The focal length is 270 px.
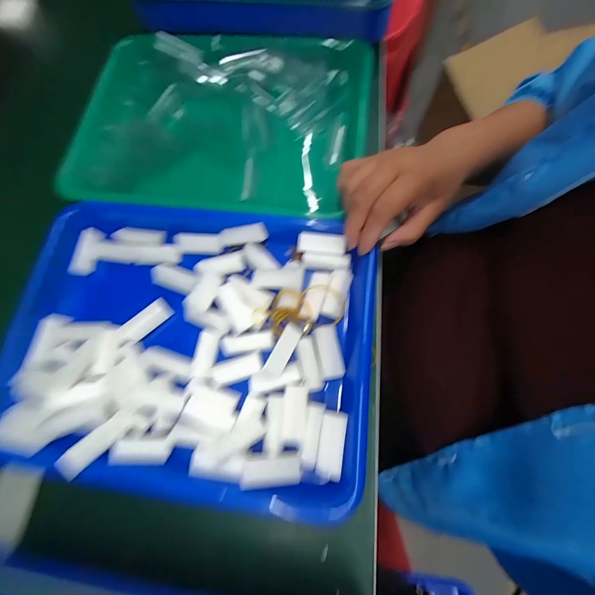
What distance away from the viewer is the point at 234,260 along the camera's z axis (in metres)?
0.270

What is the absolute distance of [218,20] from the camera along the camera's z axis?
0.329 m

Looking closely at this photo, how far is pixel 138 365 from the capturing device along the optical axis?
0.249 m

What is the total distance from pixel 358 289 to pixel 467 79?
0.765 metres

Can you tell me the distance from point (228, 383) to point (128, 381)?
0.091m

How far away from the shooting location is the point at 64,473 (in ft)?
0.666

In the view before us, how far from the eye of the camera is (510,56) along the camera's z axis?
0.638 metres

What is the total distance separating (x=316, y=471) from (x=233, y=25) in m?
0.502

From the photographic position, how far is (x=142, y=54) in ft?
1.090

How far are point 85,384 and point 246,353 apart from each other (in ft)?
0.476

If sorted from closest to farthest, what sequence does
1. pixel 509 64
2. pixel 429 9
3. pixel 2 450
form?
pixel 2 450 < pixel 509 64 < pixel 429 9

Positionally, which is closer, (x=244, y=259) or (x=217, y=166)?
(x=244, y=259)

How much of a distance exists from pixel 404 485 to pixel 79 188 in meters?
0.491

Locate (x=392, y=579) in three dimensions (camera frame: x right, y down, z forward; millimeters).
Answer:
(159, 475, 448)

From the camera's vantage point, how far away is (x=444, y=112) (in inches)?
28.69

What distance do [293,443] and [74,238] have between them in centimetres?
30.6

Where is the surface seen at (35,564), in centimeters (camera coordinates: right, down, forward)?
(-18.8, 19.1, 19.1)

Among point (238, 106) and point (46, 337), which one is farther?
point (238, 106)

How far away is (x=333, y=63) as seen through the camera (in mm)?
330

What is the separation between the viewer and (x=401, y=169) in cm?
22.1

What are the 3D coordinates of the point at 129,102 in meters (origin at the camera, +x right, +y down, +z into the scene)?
(-0.216, -0.251, 0.342)

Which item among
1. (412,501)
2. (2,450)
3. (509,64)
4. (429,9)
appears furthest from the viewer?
(429,9)

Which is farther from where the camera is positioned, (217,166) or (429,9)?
(429,9)
